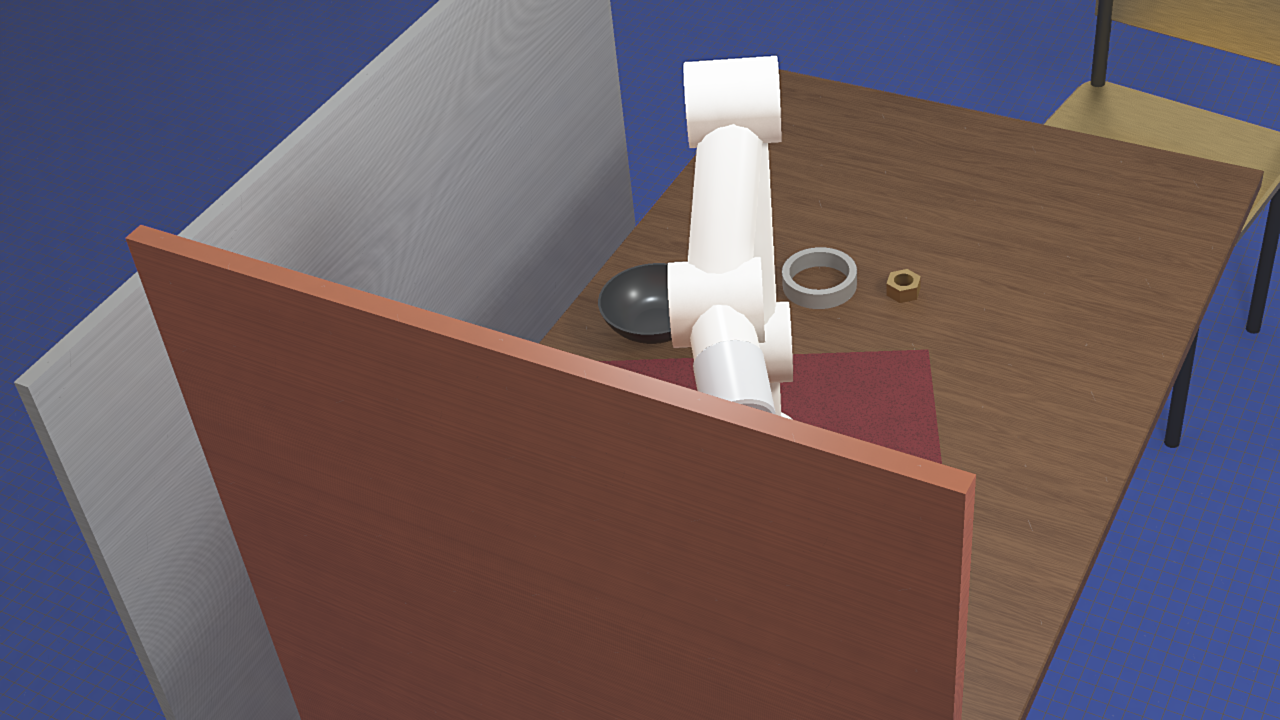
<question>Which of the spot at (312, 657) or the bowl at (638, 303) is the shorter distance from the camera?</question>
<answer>The spot at (312, 657)</answer>
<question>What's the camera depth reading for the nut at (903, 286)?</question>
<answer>Around 7.0 ft</answer>
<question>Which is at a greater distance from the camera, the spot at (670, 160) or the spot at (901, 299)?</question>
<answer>The spot at (670, 160)</answer>
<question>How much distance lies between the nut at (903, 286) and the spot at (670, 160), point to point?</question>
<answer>Around 6.4 ft</answer>
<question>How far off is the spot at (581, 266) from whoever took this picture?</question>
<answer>Around 9.3 ft</answer>
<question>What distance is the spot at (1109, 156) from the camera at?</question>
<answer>Around 7.7 ft</answer>
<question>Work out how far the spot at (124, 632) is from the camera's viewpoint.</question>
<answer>Around 10.2 ft</answer>
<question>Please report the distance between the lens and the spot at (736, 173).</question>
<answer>Around 5.6 ft</answer>
